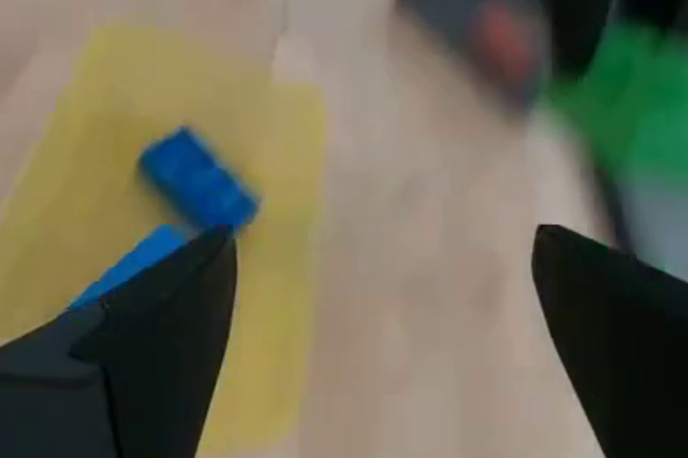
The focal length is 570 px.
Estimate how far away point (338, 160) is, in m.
0.387
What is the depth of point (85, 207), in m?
0.288
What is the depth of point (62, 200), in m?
0.286
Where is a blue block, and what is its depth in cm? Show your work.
Location: (213, 200)
Endpoints: (157, 142), (237, 226)
Size in the image = sqrt((237 - 157)**2 + (226 - 142)**2) = 116 px
Physical size ~ 6.2 cm
Depth = focal length * physical size / size in the image = 570 * 6.2 / 116 = 30.5 cm
